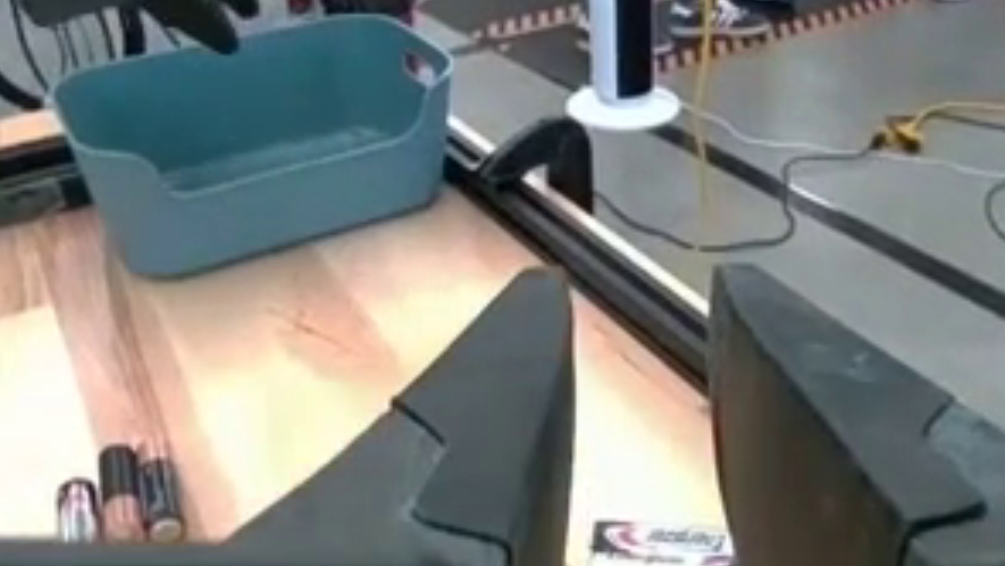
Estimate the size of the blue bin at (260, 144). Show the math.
Actual size ≈ 18.6 cm
Opposite edges: (88, 183), (449, 98)
Apparent size = √((449 − 88)² + (183 − 98)²) = 371 px
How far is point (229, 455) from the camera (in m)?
0.439
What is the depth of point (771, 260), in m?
2.181
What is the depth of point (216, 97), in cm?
66.6
